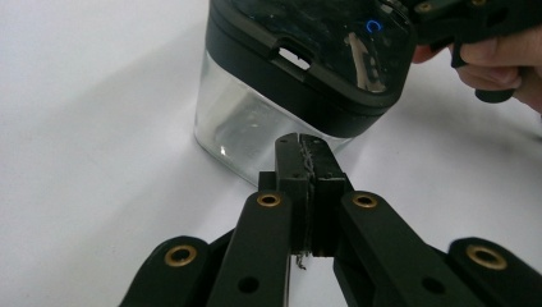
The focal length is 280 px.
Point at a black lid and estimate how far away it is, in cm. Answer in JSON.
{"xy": [349, 36], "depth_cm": 10.2}
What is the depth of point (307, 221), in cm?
8.1
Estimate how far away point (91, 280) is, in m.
0.110
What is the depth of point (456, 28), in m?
0.141
